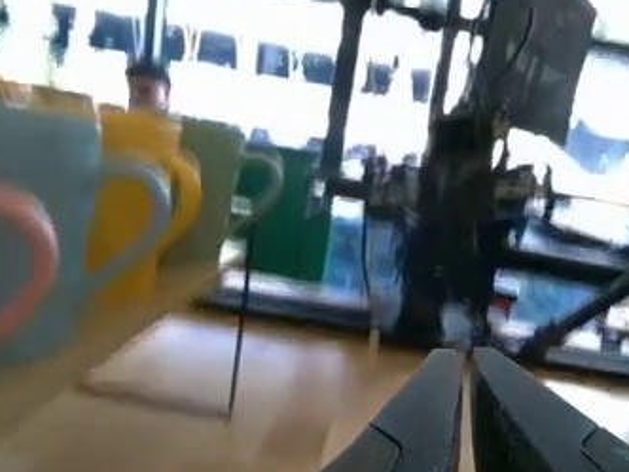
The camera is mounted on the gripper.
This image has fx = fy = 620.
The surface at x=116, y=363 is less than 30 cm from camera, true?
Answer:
No
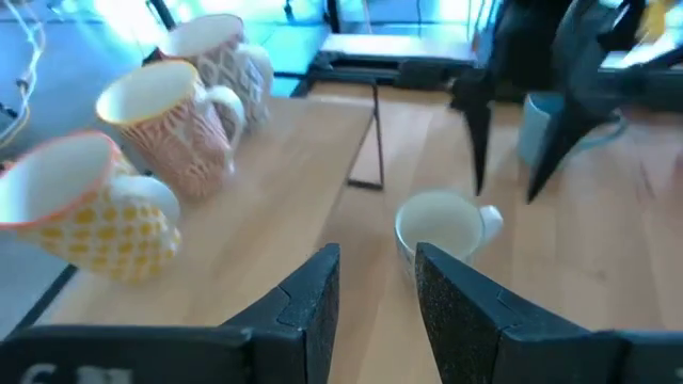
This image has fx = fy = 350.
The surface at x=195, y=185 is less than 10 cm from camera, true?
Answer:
No
